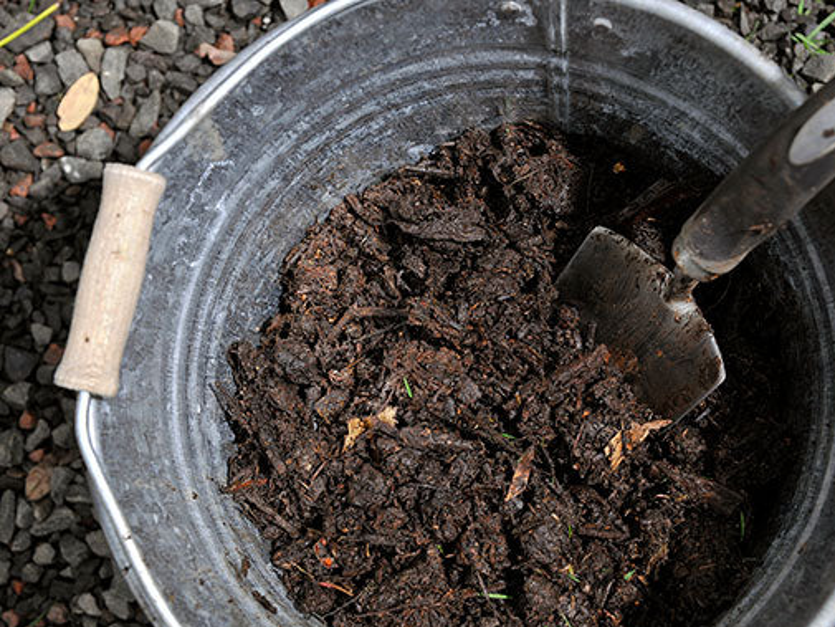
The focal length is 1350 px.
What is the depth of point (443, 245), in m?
0.596
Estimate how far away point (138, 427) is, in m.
0.541
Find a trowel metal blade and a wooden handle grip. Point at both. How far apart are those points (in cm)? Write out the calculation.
Trowel metal blade: at (644, 321), depth ≈ 58.4 cm
Wooden handle grip: at (111, 280), depth ≈ 50.9 cm
Difference across the image ≈ 20.9 cm
Depth difference = 58.4 - 50.9 = 7.5 cm
Total distance = sqrt(difference across the image^2 + depth difference^2) = sqrt(20.9^2 + 7.5^2) = 22.2 cm
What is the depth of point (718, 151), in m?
0.566
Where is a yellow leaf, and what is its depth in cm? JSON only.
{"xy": [630, 440], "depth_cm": 58.1}
